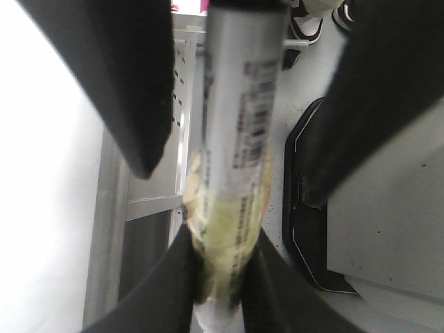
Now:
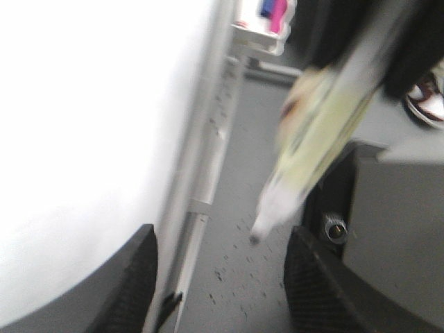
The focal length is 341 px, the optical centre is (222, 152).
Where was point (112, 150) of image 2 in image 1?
[5, 194]
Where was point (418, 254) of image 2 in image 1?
[396, 201]
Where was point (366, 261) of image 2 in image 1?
[351, 216]
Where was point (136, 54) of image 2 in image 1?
[7, 78]
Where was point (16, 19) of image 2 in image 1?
out of view
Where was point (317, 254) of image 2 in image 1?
on the gripper
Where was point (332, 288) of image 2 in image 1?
on the gripper
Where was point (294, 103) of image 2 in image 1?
moved
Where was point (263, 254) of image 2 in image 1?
hidden
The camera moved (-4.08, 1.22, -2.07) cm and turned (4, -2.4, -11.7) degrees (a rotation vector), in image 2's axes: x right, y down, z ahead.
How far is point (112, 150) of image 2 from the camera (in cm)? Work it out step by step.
Same point in image 1: (5, 194)
Lens distortion: small
Corrected for the turn = (5, 194) rotated by (-4, 2.4, 11.7) degrees = (17, 174)
Disparity in x = 17 - 112 = -95 px
Pixels from centre = 17 - 222 = -205 px
Depth = (focal length × move right - pixels from centre × move ahead) / disparity = (341 × (-4.08) - (-205) × (-2.07)) / (-95) = (-1391.28 - 424.35) / (-95) = -1815.63 / (-95) = 19.1 cm
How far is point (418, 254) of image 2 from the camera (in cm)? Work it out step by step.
Same point in image 1: (396, 201)
Lens distortion: small
Corrected for the turn = (396, 201) rotated by (-4, 2.4, 11.7) degrees = (401, 264)
Disparity in x = 401 - 418 = -17 px
Pixels from centre = 401 - 222 = 179 px
Depth = (focal length × move right - pixels from centre × move ahead) / disparity = (341 × (-4.08) - 179 × (-2.07)) / (-17) = (-1391.28 - (-370.53)) / (-17) = -1020.75 / (-17) = 60.0 cm
